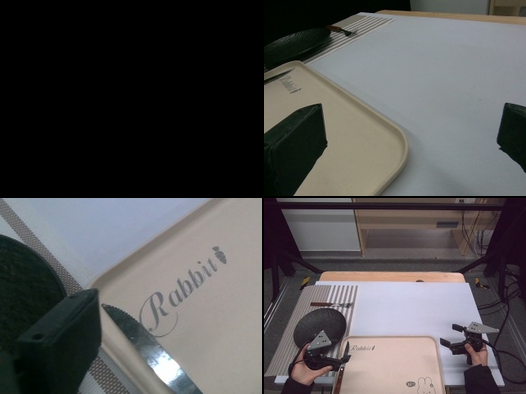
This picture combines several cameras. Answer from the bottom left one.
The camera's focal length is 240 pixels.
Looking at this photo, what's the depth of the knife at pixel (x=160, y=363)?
~0.17 meters
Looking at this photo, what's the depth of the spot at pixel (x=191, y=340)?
~0.17 meters
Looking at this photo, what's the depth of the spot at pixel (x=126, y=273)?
~0.20 meters
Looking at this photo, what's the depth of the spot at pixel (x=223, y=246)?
~0.21 meters
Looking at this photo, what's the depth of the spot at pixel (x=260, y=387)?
~0.15 meters
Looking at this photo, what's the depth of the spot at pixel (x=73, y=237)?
~0.23 meters
